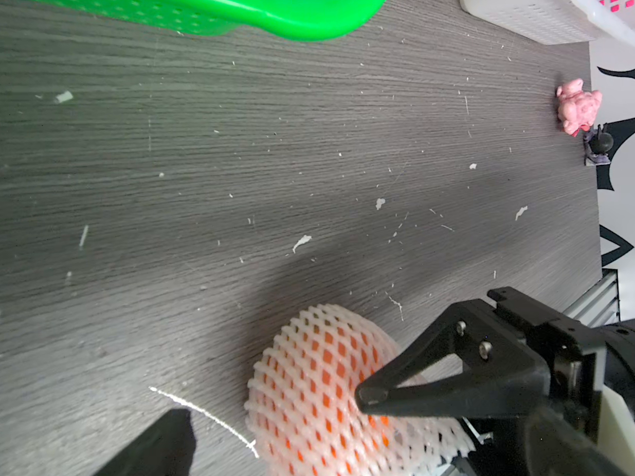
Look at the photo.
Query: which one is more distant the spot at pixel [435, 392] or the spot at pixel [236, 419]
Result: The spot at pixel [236, 419].
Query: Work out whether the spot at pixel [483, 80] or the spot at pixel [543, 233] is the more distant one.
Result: The spot at pixel [543, 233].
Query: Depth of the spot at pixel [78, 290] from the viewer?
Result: 6.4 in.
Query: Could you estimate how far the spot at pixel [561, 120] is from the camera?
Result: 17.7 in.
